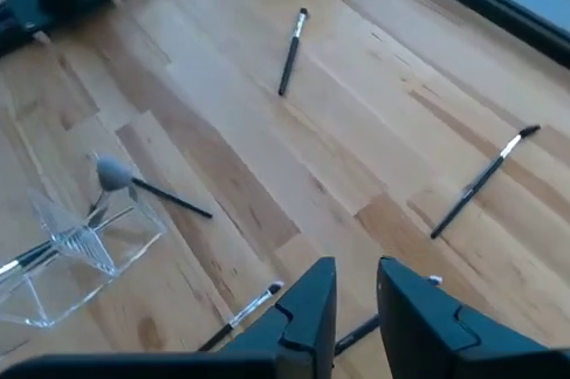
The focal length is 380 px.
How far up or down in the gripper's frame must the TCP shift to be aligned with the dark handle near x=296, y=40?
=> 0.082 m up
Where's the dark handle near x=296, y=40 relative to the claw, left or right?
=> left
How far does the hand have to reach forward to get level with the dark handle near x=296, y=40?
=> 0.385 m
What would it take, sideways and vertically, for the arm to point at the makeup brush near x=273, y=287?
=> 0.056 m to the left / 0.120 m down
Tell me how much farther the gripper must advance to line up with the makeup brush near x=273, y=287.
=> 0.179 m
